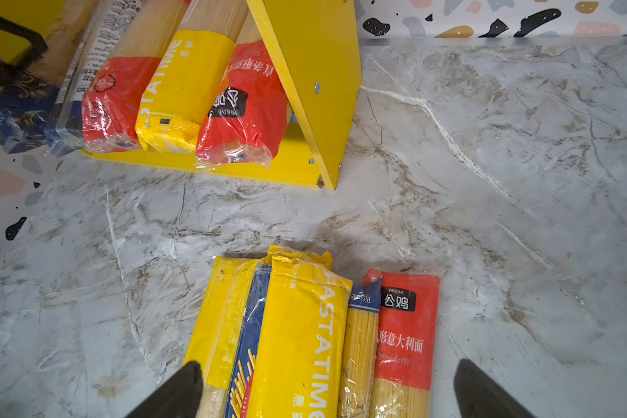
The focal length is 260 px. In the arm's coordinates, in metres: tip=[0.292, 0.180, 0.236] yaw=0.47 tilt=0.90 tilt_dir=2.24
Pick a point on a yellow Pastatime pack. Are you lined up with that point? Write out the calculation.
Yellow Pastatime pack: pixel (292, 406)
Spot straight below the gripper: (369, 355)
Gap right in the image ≈ -0.065 m
Gap up in the image ≈ -0.037 m
Image right, in the arm's axes = (cos(yaw), sin(yaw)) = (cos(0.47), sin(0.47)) = (0.892, 0.453)
Image up, in the arm's axes = (-sin(yaw), cos(yaw)) = (-0.453, 0.892)
Move = gap right · image right + gap up · image up = -0.065 · (0.892, 0.453) + (-0.037) · (-0.453, 0.892) = (-0.041, -0.062) m
Goal = tip + move = (0.292, 0.180) + (-0.041, -0.062) = (0.251, 0.118) m
Length of the move = √((-0.041)² + (-0.062)²) = 0.074 m
Lined up (within 0.02 m)? 0.074 ≥ 0.02, so no
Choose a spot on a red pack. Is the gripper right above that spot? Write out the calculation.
Red pack: pixel (244, 126)
Spot straight below the gripper: (369, 355)
Gap right in the image ≈ -0.079 m
Gap up in the image ≈ 0.161 m
Image right, in the arm's axes = (cos(yaw), sin(yaw)) = (cos(0.47), sin(0.47)) = (0.892, 0.453)
Image up, in the arm's axes = (-sin(yaw), cos(yaw)) = (-0.453, 0.892)
Move = gap right · image right + gap up · image up = -0.079 · (0.892, 0.453) + 0.161 · (-0.453, 0.892) = (-0.143, 0.108) m
Goal = tip + move = (0.292, 0.180) + (-0.143, 0.108) = (0.149, 0.288) m
Length of the move = √((-0.143)² + 0.108²) = 0.179 m
Lined up (within 0.02 m)? 0.179 ≥ 0.02, so no
